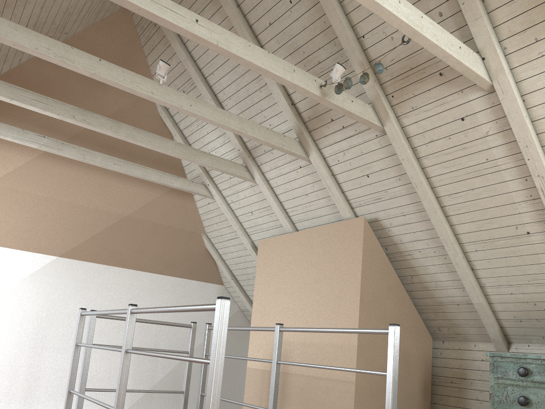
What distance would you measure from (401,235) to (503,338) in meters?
0.87

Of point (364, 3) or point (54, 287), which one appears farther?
point (54, 287)

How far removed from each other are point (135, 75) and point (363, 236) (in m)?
1.56

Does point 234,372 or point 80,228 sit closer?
point 80,228

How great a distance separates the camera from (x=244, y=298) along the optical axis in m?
4.66

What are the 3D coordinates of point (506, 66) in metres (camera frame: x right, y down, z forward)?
(0.97, -0.57, 2.11)

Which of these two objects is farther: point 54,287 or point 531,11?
point 54,287

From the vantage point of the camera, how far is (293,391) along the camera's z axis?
10.2 feet

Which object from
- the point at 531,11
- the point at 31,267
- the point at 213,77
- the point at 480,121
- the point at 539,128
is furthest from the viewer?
the point at 31,267

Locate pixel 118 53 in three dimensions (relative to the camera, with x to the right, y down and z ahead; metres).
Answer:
(-1.09, -1.05, 3.61)

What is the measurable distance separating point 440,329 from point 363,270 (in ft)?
2.54

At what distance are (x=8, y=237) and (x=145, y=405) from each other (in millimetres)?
1814

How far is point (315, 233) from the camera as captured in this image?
11.0ft

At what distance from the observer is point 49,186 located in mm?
3762

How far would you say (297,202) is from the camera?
3.46 m

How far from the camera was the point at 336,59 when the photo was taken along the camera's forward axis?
266 cm

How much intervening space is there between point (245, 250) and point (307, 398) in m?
1.57

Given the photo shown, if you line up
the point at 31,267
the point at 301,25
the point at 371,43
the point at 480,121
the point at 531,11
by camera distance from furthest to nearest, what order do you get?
1. the point at 31,267
2. the point at 301,25
3. the point at 371,43
4. the point at 480,121
5. the point at 531,11

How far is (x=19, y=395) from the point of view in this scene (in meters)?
3.63

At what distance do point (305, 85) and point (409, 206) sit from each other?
98cm

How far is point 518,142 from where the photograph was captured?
2211mm

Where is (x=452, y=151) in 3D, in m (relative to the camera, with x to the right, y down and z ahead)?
(0.90, -0.26, 2.49)

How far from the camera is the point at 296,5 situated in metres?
2.65
